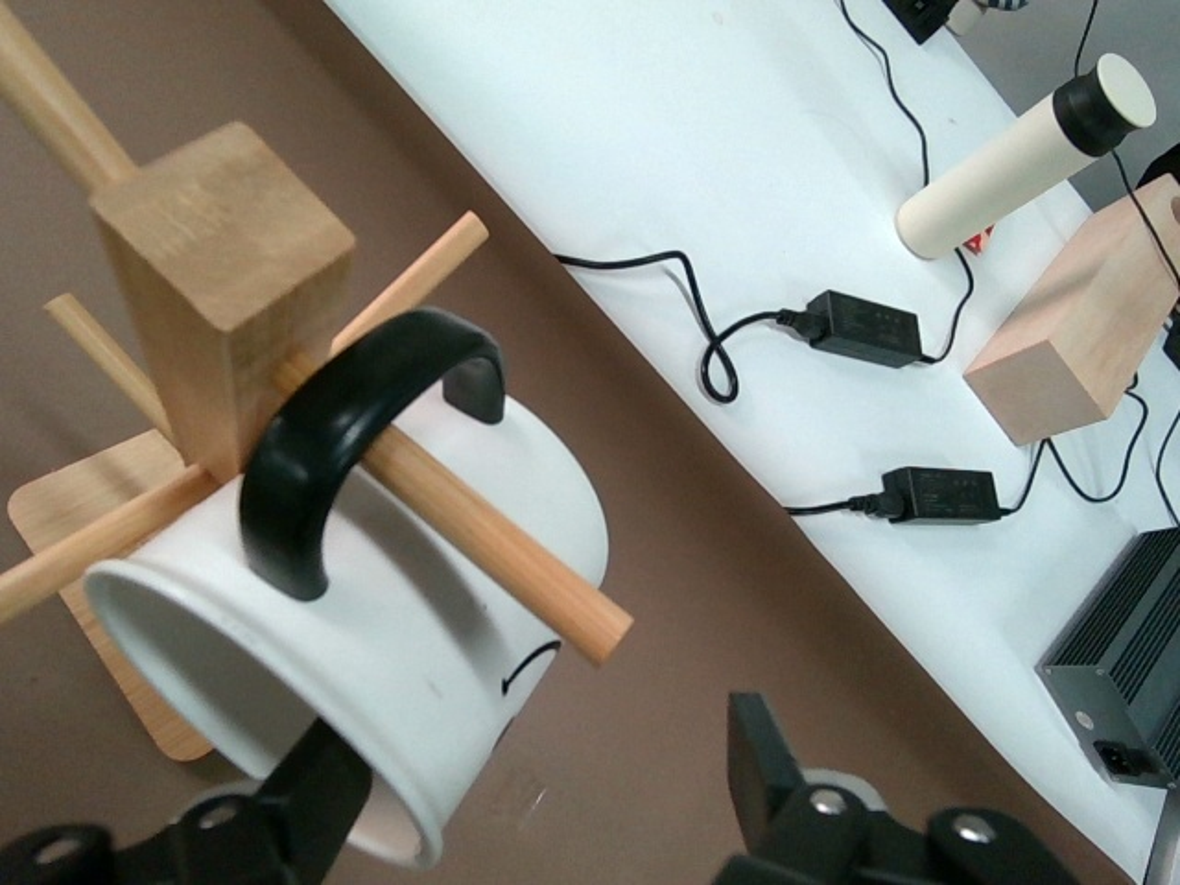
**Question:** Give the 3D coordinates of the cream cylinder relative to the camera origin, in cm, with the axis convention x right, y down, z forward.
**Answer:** (37.1, -25.4, 61.0)

